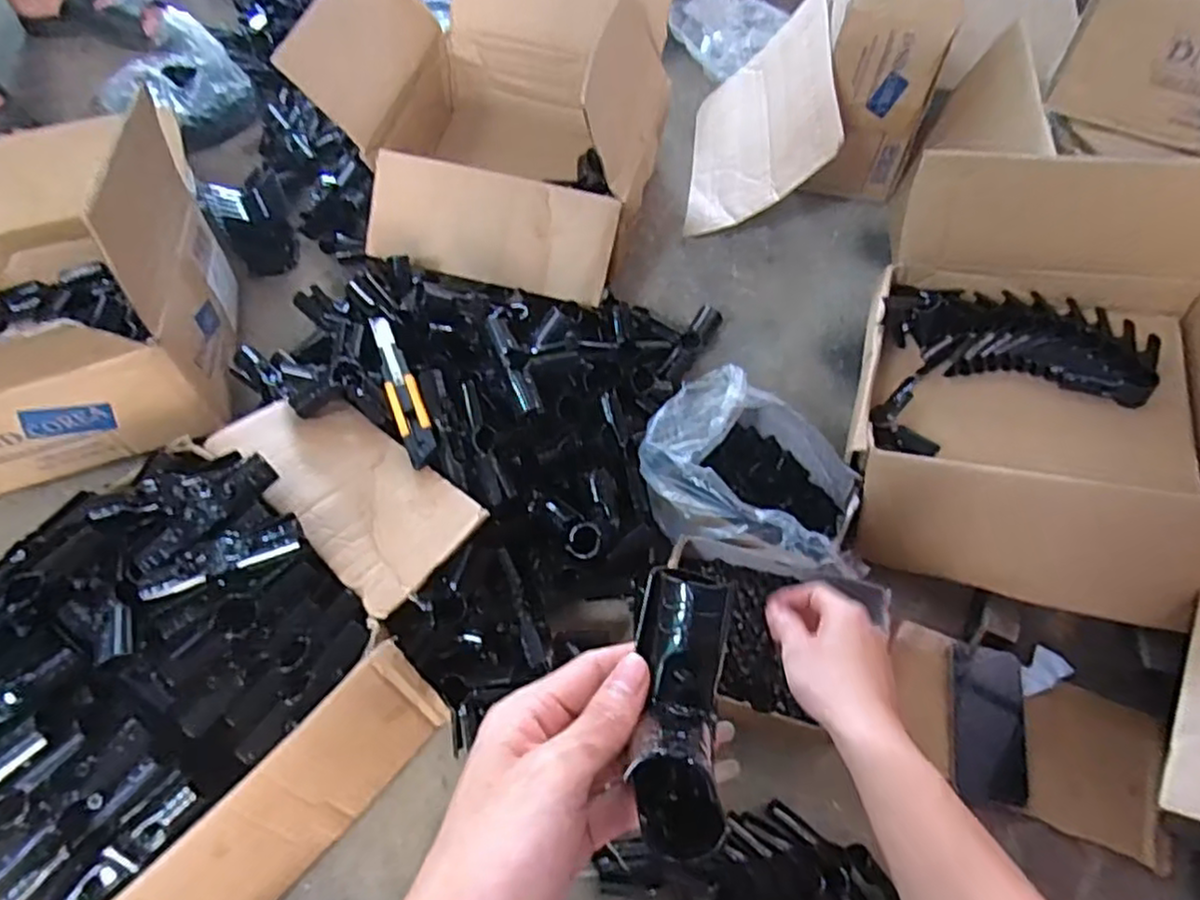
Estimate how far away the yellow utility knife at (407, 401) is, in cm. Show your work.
Opposite edges: (374, 317), (427, 464)
Actual span parallel to the image plane ≈ 16.4 cm
Span in the image = √((427 - 374)² + (464 - 317)²) = 156 px
Focal length ≈ 700 px
Depth = focal length · actual span / span in the image = 700 · 16.4 / 156 = 73.6 cm
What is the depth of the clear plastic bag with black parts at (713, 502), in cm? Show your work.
Opposite edges: (639, 472), (853, 472)
Actual span parallel to the image plane ≈ 23.2 cm
Span in the image = 853 - 639 = 214 px
Depth = focal length · actual span / span in the image = 700 · 23.2 / 214 = 75.9 cm
